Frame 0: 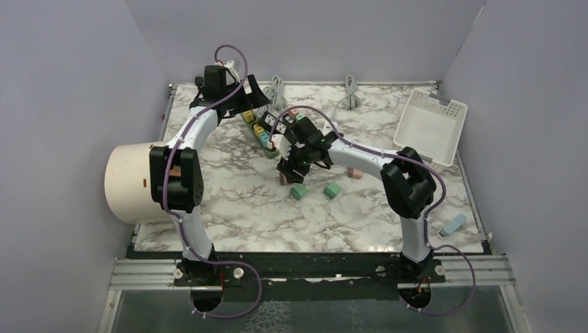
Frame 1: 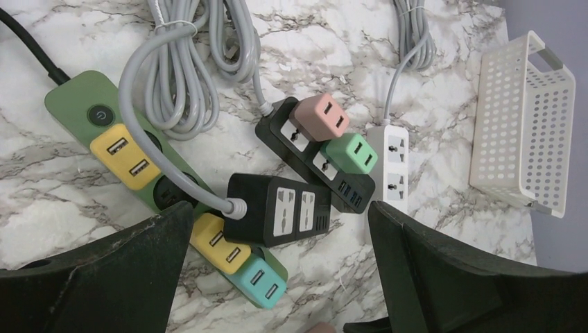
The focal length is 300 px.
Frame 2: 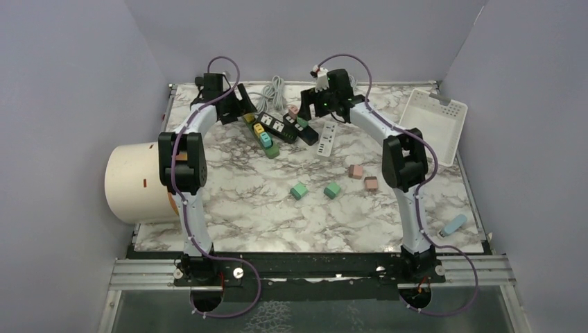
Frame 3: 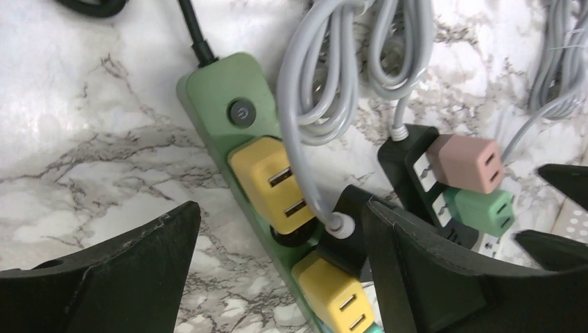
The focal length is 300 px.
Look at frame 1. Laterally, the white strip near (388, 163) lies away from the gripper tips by 5in to the right.
